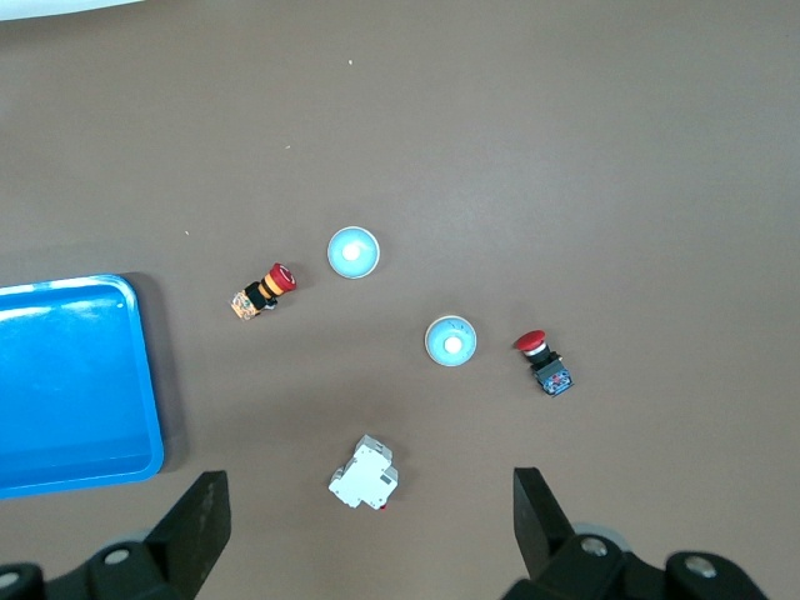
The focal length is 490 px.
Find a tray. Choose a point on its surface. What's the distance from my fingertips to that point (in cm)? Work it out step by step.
Where the fingertips would meet: pixel (371, 478), depth ~ 16.4 cm
Tray: pixel (79, 421), depth ~ 62.6 cm
Ahead = object depth - fingertip depth = 62.6 - 16.4 = 46.2 cm
Right of the fingertips ~ -41.2 cm
Down from the fingertips ~ 9.7 cm
Straight-line distance = sqrt(ahead**2 + right**2 + down**2) = sqrt(46.2**2 + (-41.2)**2 + 9.7**2) = 62.7 cm
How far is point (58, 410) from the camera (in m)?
0.62
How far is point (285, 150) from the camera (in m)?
0.59
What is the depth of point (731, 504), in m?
0.62
